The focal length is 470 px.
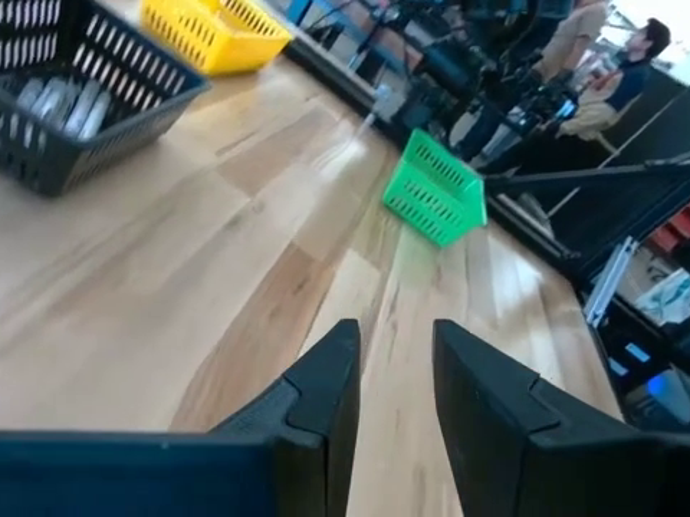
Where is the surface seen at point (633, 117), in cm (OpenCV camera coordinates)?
(209.1, -102.8, 330.4)

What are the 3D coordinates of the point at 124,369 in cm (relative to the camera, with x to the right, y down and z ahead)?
(-10.0, 5.1, 21.3)

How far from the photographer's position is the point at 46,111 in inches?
10.89

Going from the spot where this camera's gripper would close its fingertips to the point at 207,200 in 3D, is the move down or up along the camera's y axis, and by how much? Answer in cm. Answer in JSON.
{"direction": "up", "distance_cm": 6.2}

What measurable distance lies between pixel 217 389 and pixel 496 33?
1.862ft

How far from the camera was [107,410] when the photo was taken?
0.645 feet

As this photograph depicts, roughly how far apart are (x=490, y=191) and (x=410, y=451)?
52.0cm

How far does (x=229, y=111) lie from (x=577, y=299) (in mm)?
568

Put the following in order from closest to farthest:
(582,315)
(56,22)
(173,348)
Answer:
(173,348) < (56,22) < (582,315)

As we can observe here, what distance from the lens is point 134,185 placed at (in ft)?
0.99

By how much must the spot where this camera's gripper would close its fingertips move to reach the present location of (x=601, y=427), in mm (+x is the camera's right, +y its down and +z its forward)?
(20, 2, -51)

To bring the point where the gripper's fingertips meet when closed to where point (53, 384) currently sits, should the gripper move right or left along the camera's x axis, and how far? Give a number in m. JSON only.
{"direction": "left", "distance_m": 0.132}

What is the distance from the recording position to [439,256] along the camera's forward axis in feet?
1.66

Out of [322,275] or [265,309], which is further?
[322,275]

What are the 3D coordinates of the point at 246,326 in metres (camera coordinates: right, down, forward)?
(-0.058, 0.040, 0.274)

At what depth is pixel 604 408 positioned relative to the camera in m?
0.48

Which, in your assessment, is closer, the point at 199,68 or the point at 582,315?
the point at 199,68

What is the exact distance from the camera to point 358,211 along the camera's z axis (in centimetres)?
46.7

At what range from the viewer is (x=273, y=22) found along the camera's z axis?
559 millimetres

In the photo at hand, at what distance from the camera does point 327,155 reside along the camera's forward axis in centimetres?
51.5

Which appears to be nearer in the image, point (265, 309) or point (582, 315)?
point (265, 309)

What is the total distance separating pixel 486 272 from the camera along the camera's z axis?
55.7cm

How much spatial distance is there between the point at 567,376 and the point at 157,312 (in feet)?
1.39

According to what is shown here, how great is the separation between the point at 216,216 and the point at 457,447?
0.904 ft

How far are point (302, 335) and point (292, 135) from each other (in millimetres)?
273

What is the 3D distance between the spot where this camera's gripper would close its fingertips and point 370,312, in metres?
0.25

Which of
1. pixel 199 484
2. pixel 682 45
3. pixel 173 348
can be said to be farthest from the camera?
pixel 682 45
